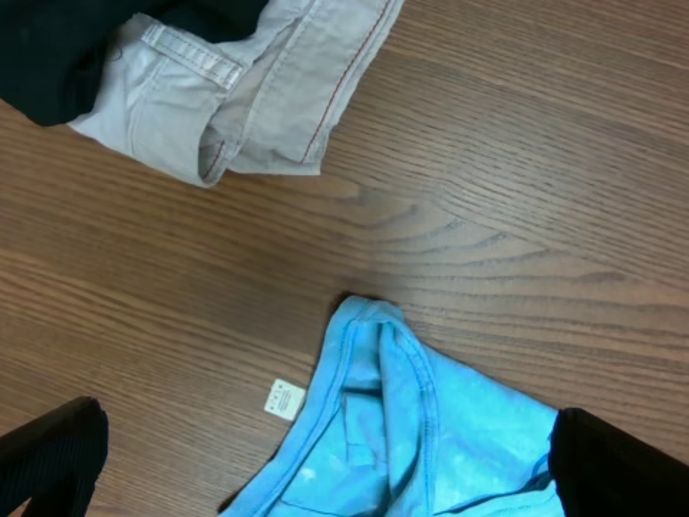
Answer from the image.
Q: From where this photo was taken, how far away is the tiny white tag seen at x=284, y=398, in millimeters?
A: Close to 331 millimeters.
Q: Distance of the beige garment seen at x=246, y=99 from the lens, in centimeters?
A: About 20.8 centimeters.
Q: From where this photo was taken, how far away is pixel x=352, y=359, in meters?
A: Somewhere near 0.323 meters.
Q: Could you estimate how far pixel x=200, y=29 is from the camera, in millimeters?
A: Approximately 205 millimeters.
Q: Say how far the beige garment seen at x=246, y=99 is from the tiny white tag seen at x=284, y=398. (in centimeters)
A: Somewhere around 21.0 centimeters.
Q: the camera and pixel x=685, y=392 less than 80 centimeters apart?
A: Yes.
